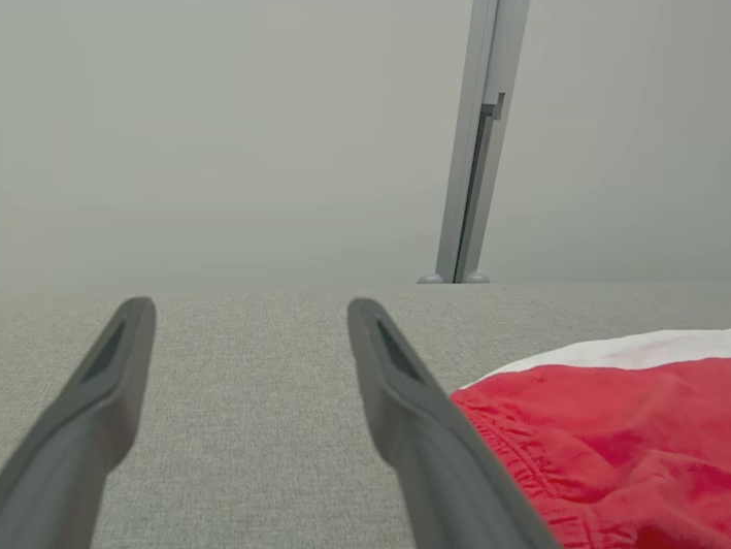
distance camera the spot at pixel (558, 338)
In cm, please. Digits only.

41.0

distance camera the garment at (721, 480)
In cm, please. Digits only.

24.4

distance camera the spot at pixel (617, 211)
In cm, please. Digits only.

83.2

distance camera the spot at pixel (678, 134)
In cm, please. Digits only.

79.1

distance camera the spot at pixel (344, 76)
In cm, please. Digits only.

68.4

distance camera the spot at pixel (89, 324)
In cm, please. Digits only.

39.5

